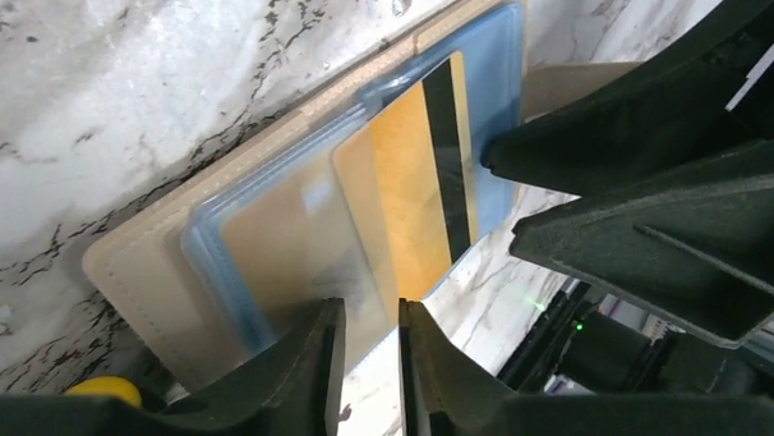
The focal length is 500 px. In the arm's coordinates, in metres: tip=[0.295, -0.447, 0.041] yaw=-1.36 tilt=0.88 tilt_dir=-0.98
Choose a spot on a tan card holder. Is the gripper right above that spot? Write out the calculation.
Tan card holder: at (147, 270)
Where the gripper would land: (344, 295)
Error right in the picture ≈ -0.052 m
Error up in the picture ≈ 0.036 m
Picture right, in the arm's axes = (cos(yaw), sin(yaw)) = (cos(-1.36), sin(-1.36)) = (0.209, -0.978)
Picture up, in the arm's axes = (-sin(yaw), cos(yaw)) = (0.978, 0.209)
Move = error right × picture right + error up × picture up = -0.052 × (0.209, -0.978) + 0.036 × (0.978, 0.209) = (0.024, 0.058) m
Goal = tip + move = (0.295, -0.447) + (0.024, 0.058) = (0.319, -0.389) m
Distance to move = √(0.024² + 0.058²) = 0.063 m
Lined up (within 0.02 m)? 0.063 ≥ 0.02, so no
